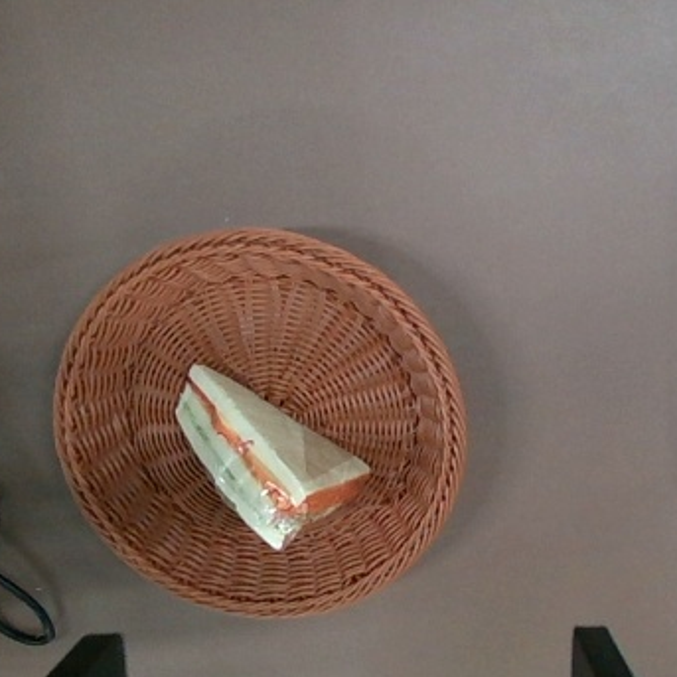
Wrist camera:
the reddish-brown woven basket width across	11.4 inches
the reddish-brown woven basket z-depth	21.5 inches
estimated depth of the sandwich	19.7 inches
